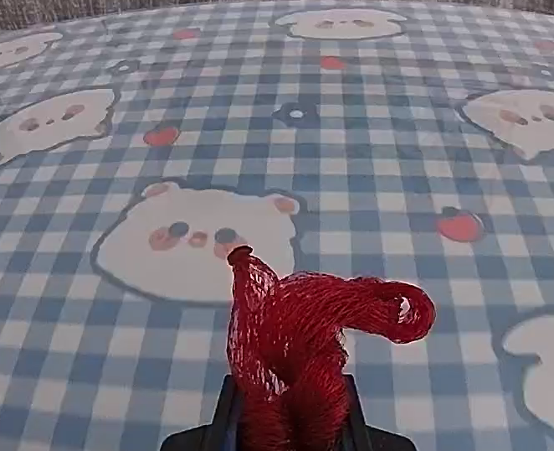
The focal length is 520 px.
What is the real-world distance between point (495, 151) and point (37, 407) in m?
0.28

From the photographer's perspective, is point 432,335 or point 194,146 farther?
point 194,146

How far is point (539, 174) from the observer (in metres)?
0.28

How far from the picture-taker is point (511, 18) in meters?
0.45

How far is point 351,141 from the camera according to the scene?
303 mm

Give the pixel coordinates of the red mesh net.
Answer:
[294, 358]

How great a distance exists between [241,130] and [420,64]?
15.6cm

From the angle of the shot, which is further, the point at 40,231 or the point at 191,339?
the point at 40,231

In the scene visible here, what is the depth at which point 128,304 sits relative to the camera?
0.739 feet

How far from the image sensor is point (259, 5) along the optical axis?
0.47 metres

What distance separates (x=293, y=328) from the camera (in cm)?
10.9

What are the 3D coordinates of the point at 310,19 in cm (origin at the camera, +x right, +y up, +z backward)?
(2.9, 18.7, -44.2)

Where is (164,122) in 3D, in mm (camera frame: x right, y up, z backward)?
(-74, 68, -331)

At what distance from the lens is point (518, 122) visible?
1.031 ft

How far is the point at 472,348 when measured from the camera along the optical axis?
198 millimetres

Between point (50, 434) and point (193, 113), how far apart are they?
8.82 inches

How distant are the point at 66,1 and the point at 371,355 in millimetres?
1021

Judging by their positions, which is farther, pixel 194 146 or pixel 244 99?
pixel 244 99
